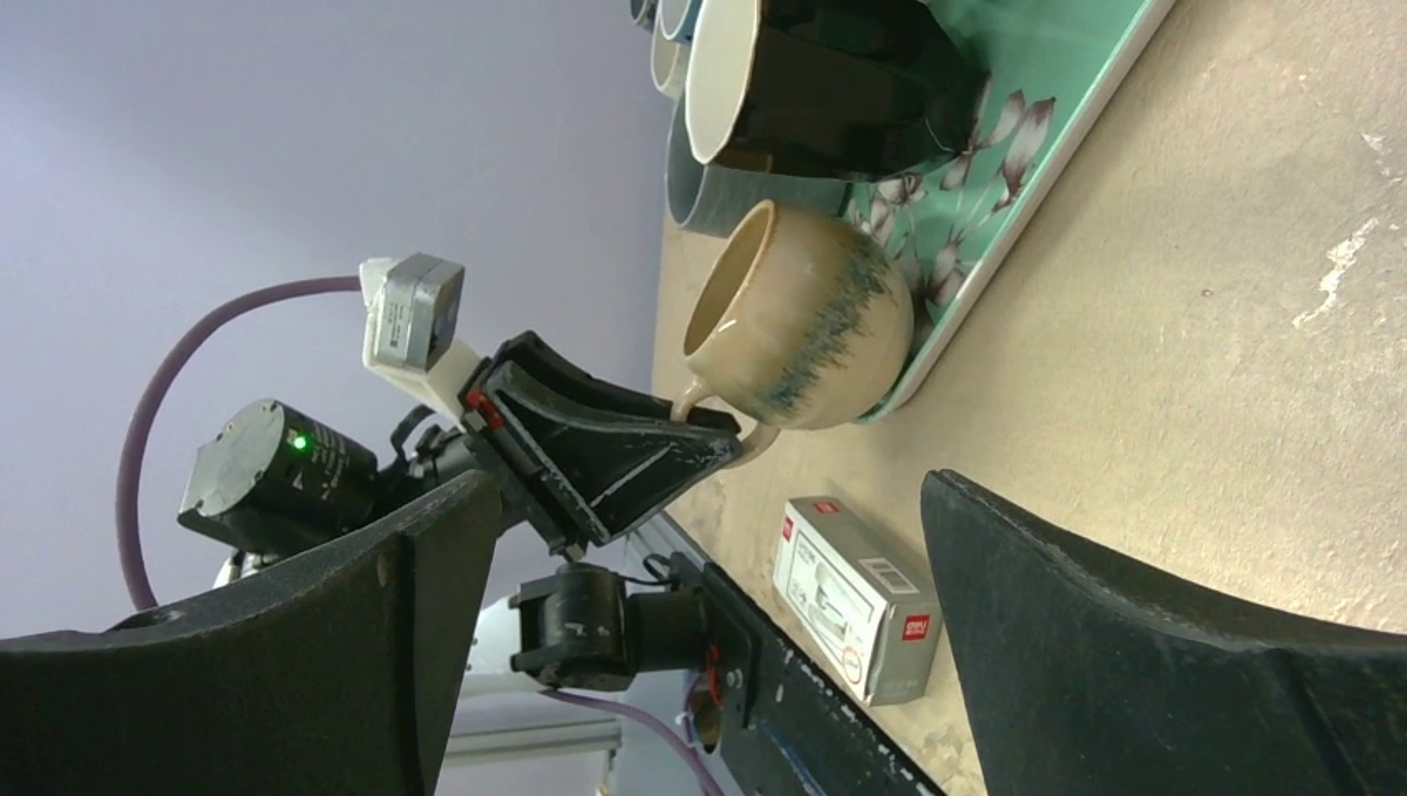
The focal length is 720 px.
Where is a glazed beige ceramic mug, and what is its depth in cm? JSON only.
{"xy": [798, 332], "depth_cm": 30.3}
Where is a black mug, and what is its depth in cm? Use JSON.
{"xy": [833, 90], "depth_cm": 27.7}
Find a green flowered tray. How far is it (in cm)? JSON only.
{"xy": [1057, 48], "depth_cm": 27.0}
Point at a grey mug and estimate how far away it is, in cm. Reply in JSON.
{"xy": [710, 191], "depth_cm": 39.2}
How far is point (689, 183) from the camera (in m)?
0.455
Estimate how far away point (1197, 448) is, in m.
0.219
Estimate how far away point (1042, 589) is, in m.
0.096
